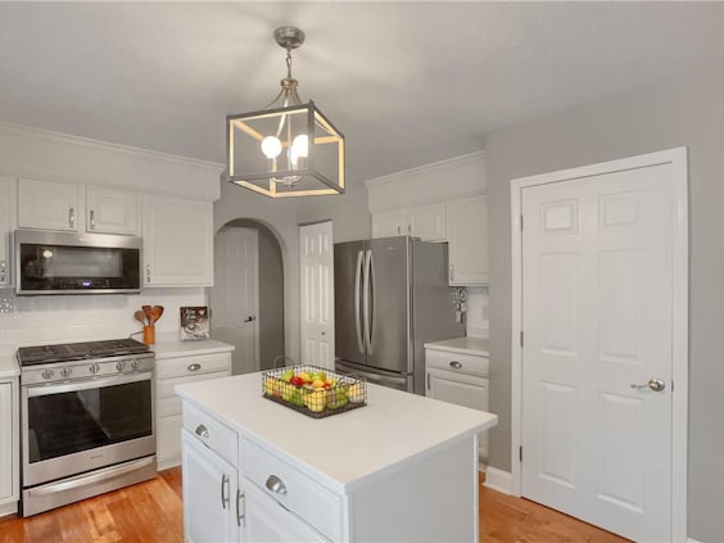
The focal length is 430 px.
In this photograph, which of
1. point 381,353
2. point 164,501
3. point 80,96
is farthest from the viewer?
point 381,353

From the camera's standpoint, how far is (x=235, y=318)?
505cm

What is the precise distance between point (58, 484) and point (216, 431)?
5.50 feet

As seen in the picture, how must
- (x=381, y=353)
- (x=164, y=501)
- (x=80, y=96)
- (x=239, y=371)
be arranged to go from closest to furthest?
(x=80, y=96)
(x=164, y=501)
(x=381, y=353)
(x=239, y=371)

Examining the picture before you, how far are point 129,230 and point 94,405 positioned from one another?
1.27 meters

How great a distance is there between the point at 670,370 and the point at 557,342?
1.82 ft

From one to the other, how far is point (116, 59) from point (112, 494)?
8.60 feet

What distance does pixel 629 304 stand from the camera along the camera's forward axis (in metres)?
2.32

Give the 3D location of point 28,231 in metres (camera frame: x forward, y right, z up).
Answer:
(2.71, -2.15, 0.26)

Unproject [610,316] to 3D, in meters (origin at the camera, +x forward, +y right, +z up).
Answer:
(2.39, 1.35, -0.24)

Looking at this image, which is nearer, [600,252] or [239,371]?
[600,252]

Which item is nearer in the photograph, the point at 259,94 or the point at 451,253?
the point at 259,94

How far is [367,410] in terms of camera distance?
1690mm

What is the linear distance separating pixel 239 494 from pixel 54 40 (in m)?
1.93

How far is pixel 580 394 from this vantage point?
2.50 metres

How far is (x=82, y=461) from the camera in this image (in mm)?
2676

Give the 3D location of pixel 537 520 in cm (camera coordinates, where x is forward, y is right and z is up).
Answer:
(252, 101, -144)

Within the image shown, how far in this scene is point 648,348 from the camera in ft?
7.42

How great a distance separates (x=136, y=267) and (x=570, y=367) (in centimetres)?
301

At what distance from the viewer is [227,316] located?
4986mm

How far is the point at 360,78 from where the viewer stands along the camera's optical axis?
2.11m

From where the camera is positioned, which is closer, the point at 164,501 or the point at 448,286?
the point at 164,501

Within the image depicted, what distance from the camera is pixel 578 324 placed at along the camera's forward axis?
98.7 inches
